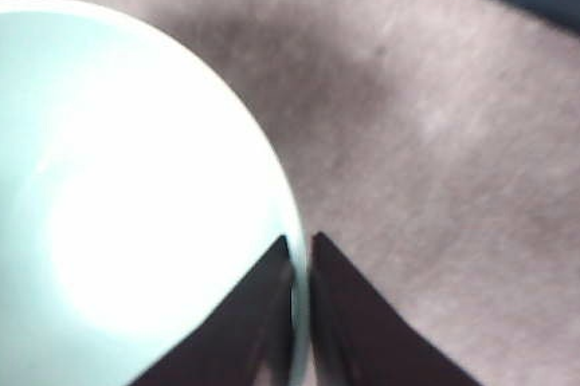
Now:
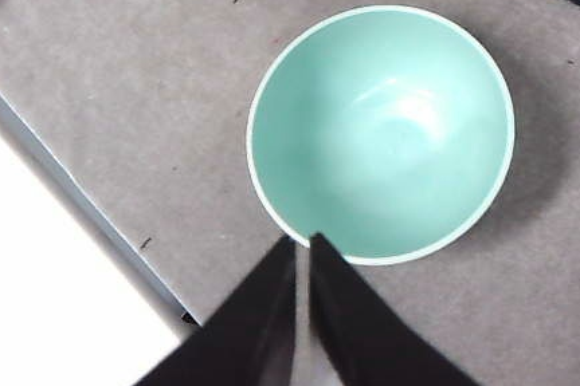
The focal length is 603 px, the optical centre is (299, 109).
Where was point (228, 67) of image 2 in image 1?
out of view
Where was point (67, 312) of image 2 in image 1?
out of view
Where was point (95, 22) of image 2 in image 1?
out of view
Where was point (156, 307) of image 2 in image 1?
out of view
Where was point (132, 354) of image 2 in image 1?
out of view
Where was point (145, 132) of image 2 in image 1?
out of view
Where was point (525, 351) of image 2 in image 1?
out of view
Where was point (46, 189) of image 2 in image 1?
out of view
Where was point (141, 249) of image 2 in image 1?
out of view
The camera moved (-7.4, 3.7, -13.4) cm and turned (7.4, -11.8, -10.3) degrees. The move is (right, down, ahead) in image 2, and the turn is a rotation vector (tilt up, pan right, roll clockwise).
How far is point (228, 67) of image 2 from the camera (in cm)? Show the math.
Match in image 1: out of view, so can't triangulate
Depth by eye: about 36.8 cm
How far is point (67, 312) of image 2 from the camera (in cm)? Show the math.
Match in image 1: out of view, so can't triangulate
Depth by eye: about 34.7 cm
